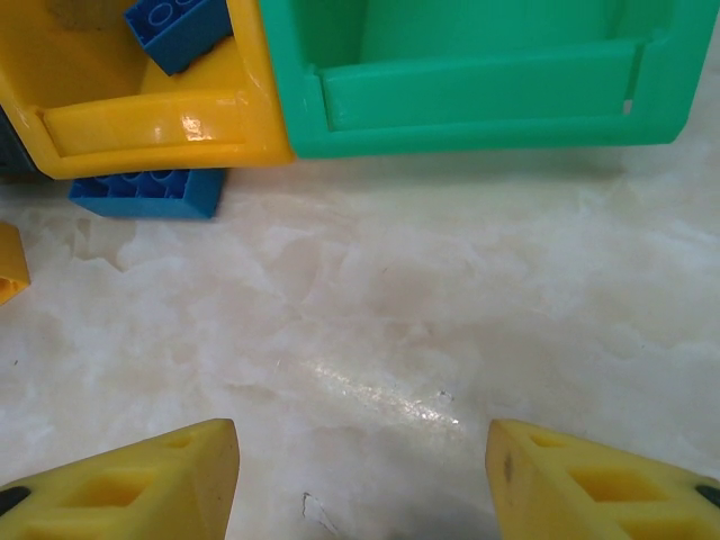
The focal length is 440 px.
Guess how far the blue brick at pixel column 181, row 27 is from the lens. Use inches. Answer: 8.1 inches.
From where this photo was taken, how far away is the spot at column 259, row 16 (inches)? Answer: 5.3 inches.
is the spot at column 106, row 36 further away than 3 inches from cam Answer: Yes.
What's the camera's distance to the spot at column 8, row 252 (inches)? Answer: 8.6 inches.
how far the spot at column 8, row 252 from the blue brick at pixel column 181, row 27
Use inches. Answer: 5.5 inches.
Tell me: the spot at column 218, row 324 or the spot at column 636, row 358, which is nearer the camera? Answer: The spot at column 636, row 358.
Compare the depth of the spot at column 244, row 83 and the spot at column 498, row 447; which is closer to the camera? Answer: The spot at column 498, row 447.
